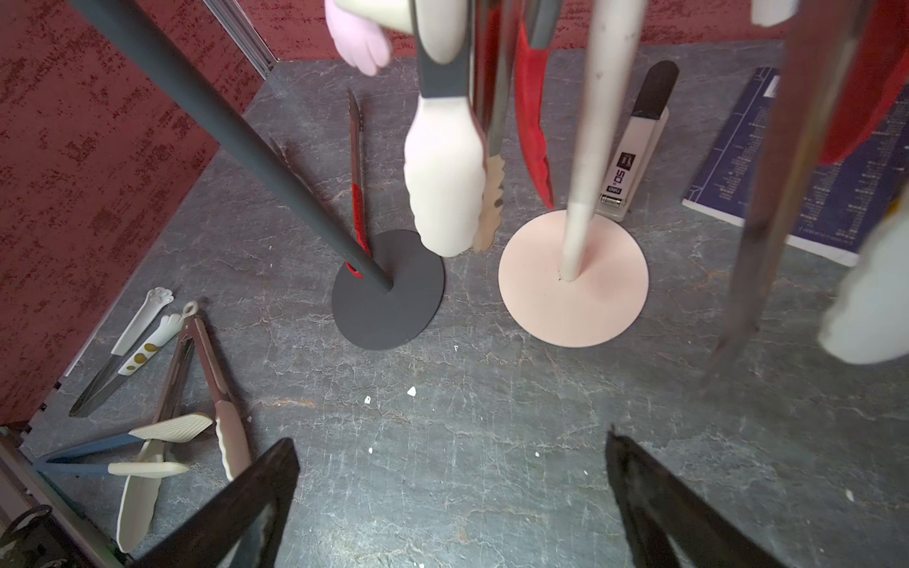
Prompt: If the photo were rotated a quarter turn counterclockwise, would the stapler end up nearer the bottom or top? Answer in JSON.
Response: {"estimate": "top"}

Prompt: If the gripper moved left, as seen from its wrist camera, would that carry it toward the stapler? Answer in JSON.
Response: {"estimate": "no"}

